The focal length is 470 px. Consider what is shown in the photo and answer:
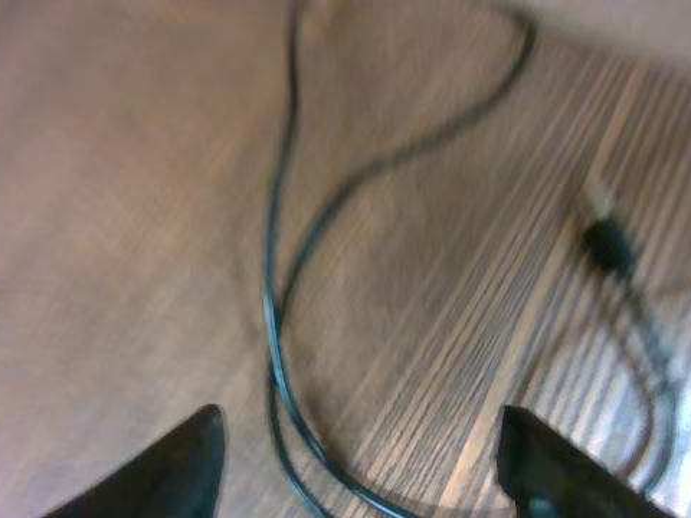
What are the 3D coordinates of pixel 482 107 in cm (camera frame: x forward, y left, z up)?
(17.4, -5.2, 5.8)

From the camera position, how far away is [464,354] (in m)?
0.150

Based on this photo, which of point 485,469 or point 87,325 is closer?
point 485,469

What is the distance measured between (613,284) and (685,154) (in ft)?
0.188

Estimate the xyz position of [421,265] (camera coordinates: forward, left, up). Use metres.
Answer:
(0.160, -0.026, -0.002)

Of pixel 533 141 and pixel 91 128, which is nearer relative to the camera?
pixel 533 141

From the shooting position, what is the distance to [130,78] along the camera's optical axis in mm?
195

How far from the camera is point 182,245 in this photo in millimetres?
171

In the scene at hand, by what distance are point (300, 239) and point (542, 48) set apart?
0.396 feet

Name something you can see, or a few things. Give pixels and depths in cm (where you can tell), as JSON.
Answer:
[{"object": "small plug", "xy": [612, 246], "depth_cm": 15.3}, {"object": "separate cord", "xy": [269, 288]}]

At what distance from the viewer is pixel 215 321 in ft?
0.532

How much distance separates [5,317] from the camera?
0.171 meters

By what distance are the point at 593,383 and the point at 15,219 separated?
0.704ft

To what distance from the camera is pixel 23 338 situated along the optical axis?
0.551 feet

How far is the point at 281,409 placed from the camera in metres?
0.152

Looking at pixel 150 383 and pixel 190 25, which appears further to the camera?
pixel 190 25

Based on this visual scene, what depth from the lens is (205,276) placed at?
0.167 metres

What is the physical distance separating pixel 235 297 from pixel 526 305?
99 millimetres
